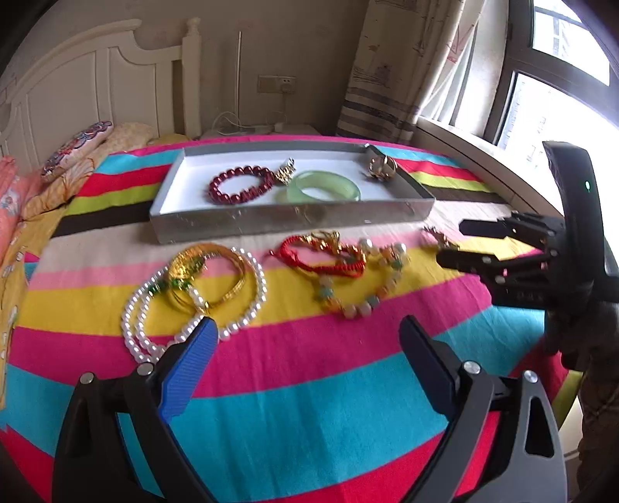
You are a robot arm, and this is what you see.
<question>I want to know how far the spot at pixel x=301, y=448 is from the spot at pixel x=459, y=186. [mm] Digits only.</question>
<answer>470</answer>
<question>What depth would a depth sensor at the camera report for the spot at pixel x=300, y=350, in mm? Digits only.</question>
<answer>138</answer>
<question>Which is farther from the spot the photo was taken from, the spot at pixel x=422, y=289 or the spot at pixel x=252, y=391?</question>
<answer>spot at pixel x=422, y=289</answer>
<question>I'm trying to figure out if the spot at pixel x=191, y=224 or the spot at pixel x=440, y=330 is closer to the camera. Which?</question>
<answer>spot at pixel x=440, y=330</answer>
<question>Camera-wise, the spot at pixel x=459, y=186 or the spot at pixel x=301, y=448, which is closer?</question>
<answer>spot at pixel x=301, y=448</answer>
<question>Between the spot at pixel x=191, y=224 and the spot at pixel x=252, y=391, what's the distance, in mm? Digits only.</question>
<answer>137</answer>
<question>Measure the spot at pixel x=422, y=289 to the spot at pixel x=440, y=330, straight line. [mm] Digits only.</question>
<answer>40</answer>
